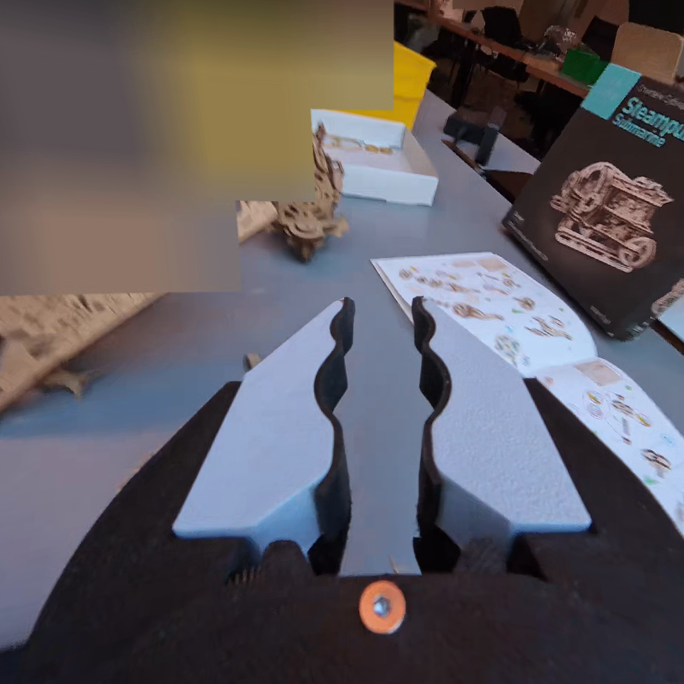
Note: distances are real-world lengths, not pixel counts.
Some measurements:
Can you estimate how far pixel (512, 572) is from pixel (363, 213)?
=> Roughly 15.7 inches
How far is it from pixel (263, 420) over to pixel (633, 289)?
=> Roughly 13.1 inches
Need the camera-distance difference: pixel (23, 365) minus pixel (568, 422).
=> Roughly 5.4 inches
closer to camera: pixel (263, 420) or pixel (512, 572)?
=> Pixel (512, 572)
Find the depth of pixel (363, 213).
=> Roughly 16.5 inches
